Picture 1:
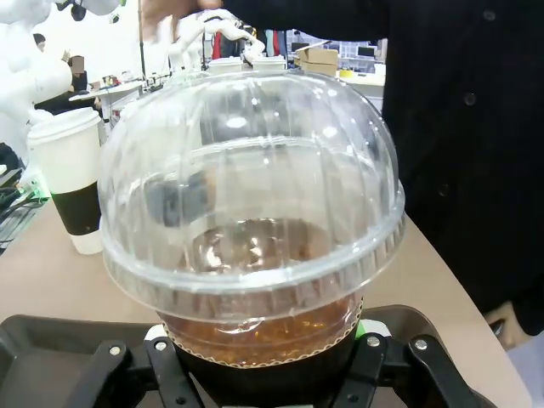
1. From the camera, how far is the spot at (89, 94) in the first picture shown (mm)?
2009
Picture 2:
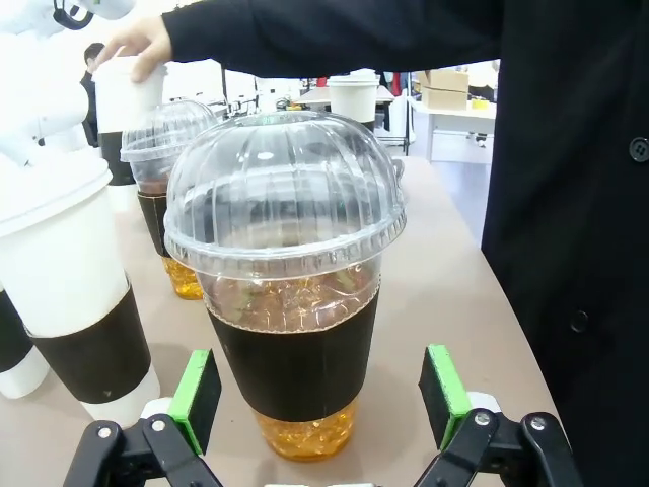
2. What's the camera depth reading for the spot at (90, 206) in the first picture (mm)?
304
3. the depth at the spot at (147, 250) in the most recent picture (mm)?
429
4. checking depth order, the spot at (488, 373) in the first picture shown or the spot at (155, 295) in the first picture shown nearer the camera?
spot at (155, 295) in the first picture shown
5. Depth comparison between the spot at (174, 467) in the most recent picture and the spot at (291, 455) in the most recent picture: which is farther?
spot at (291, 455) in the most recent picture
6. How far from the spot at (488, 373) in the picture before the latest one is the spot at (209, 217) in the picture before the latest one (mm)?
264
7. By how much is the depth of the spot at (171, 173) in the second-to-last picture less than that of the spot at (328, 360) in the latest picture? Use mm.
65
